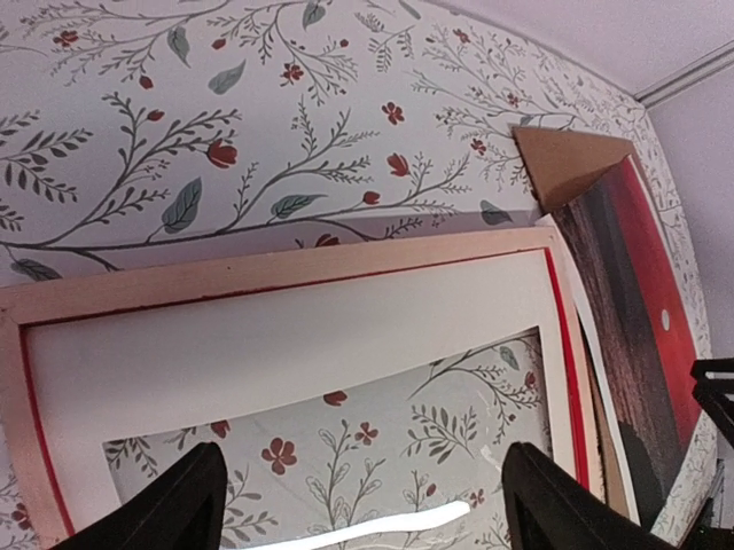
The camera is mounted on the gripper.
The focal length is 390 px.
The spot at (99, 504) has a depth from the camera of 12.0 centimeters.
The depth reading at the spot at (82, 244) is 14.4 centimeters.
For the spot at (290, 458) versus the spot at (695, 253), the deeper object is the spot at (695, 253).
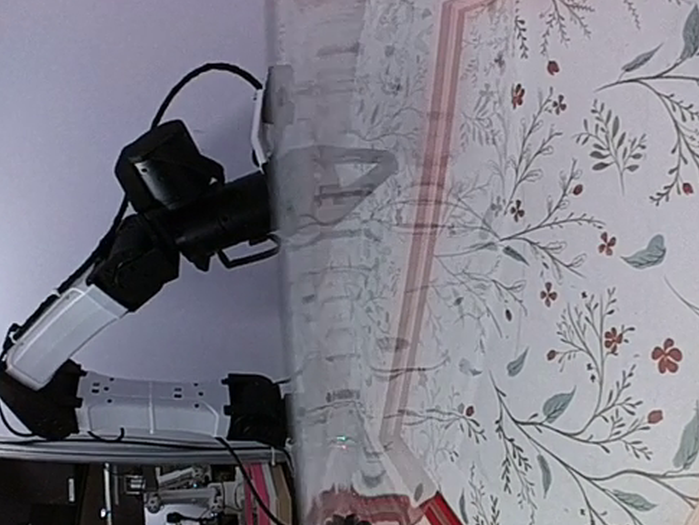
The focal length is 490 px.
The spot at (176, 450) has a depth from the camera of 84.5 centimeters.
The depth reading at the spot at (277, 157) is 40.0 centimeters.
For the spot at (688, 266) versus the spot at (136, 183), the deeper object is the spot at (136, 183).
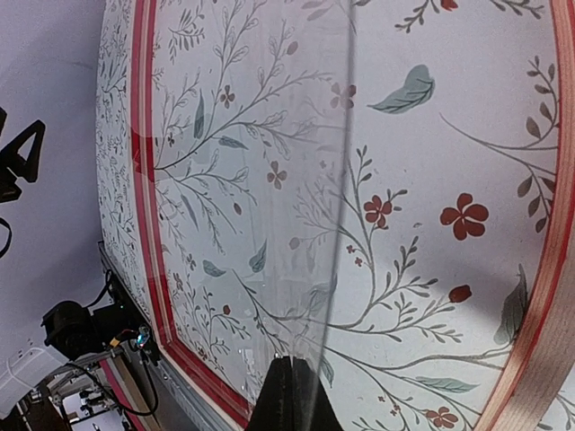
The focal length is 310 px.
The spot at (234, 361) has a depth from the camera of 23.1 centimeters.
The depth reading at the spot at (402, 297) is 11.8 centimeters.
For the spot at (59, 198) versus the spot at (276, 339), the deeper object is the spot at (59, 198).
